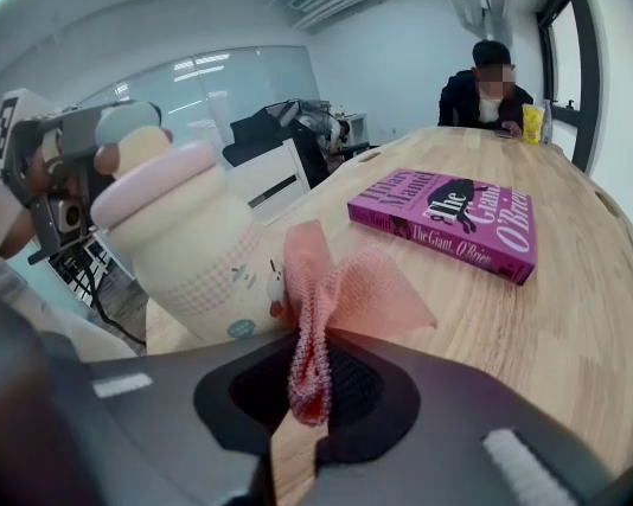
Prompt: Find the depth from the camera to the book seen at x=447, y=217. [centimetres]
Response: 18.1

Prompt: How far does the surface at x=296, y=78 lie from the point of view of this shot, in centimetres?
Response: 238.2

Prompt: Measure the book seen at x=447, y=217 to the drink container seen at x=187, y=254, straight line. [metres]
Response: 0.241

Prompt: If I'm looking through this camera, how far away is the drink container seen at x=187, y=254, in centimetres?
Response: 6.1

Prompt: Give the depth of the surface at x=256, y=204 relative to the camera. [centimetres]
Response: 49.0

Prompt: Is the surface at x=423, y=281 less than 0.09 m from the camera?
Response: no

